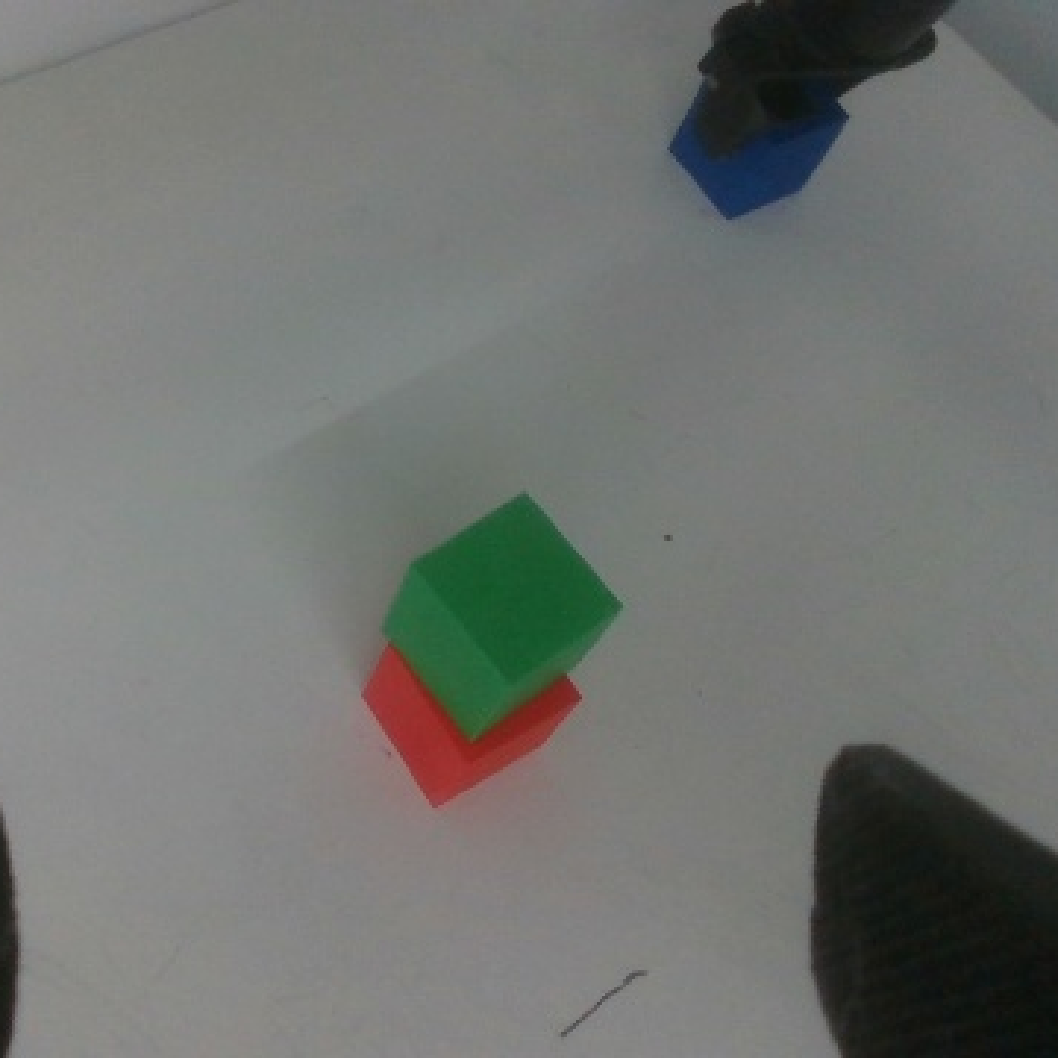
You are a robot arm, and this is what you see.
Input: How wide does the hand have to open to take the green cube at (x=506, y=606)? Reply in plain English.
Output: About 6.4 cm.
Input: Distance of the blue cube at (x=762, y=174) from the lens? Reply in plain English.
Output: The camera is 63.4 cm from the blue cube at (x=762, y=174).
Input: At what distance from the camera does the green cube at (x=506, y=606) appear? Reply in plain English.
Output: 39.2 cm or so.
